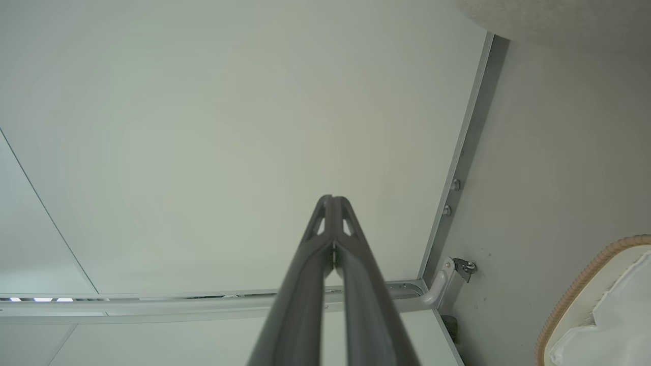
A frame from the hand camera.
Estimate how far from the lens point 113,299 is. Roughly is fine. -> 85 cm
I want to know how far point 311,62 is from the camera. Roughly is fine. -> 57 cm
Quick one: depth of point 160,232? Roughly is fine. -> 74 cm
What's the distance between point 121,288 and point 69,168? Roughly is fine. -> 46 cm
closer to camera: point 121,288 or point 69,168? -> point 69,168
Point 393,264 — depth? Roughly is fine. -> 90 cm
